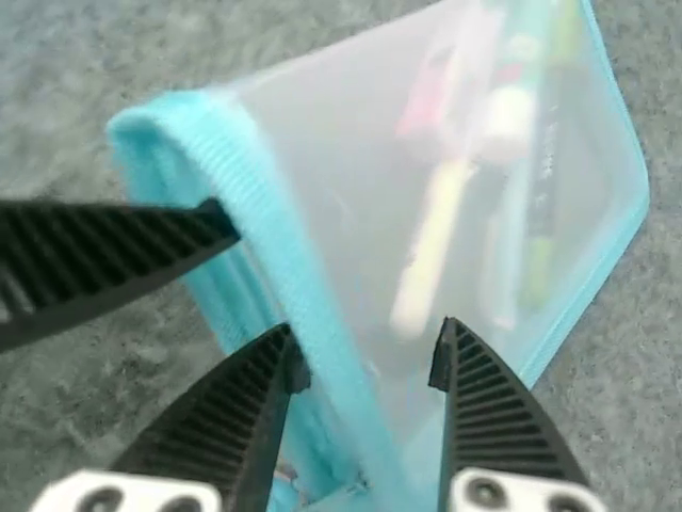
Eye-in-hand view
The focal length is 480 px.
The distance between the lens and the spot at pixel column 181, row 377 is 0.19m.
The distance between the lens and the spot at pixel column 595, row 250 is 0.23m.
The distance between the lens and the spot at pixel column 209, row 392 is 0.10m.
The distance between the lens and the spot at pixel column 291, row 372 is 0.12m.
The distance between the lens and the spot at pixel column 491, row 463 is 0.08m.
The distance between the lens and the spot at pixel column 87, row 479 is 0.07m.
